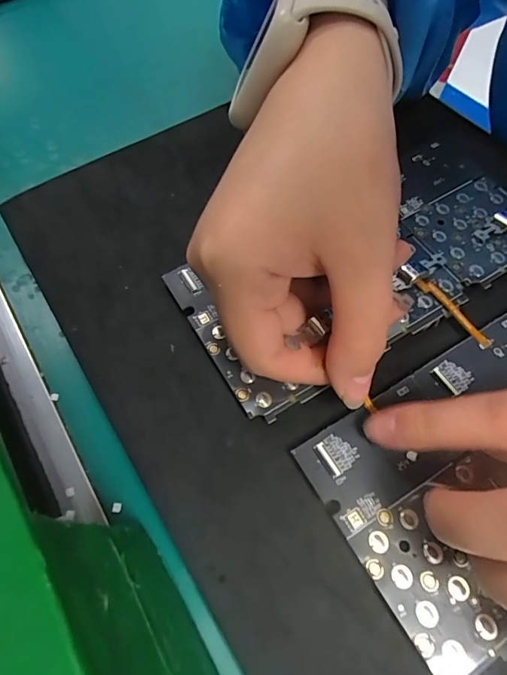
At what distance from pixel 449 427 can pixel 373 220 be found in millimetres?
67

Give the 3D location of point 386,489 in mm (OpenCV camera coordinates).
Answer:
(46, 52, 153)

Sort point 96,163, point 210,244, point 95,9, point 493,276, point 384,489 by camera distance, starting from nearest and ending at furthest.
1. point 210,244
2. point 384,489
3. point 493,276
4. point 96,163
5. point 95,9

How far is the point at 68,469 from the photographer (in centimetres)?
17.7

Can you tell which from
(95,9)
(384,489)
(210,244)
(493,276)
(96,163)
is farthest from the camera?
(95,9)

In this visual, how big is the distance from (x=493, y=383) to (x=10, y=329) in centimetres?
21.7

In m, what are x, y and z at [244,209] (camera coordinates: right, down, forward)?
(-0.003, -0.039, 0.125)

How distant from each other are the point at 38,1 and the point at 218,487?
16.81 inches

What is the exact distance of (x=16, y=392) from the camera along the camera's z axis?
189mm

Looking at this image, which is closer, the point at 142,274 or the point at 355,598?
the point at 355,598

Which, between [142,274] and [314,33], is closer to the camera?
[314,33]

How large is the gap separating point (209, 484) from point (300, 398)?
4.7 centimetres

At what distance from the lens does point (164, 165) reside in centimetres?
22.4

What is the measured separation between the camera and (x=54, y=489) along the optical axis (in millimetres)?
173

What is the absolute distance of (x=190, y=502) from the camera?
15.3 cm

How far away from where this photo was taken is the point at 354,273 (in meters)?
0.13

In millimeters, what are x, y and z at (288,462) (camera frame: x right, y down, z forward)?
(13, 46, 160)

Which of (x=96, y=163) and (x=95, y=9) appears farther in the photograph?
(x=95, y=9)

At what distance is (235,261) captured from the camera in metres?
0.12

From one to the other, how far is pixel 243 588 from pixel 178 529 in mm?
28

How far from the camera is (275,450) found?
0.16 m

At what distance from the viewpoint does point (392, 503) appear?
151mm

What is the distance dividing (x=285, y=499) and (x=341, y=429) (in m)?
0.03
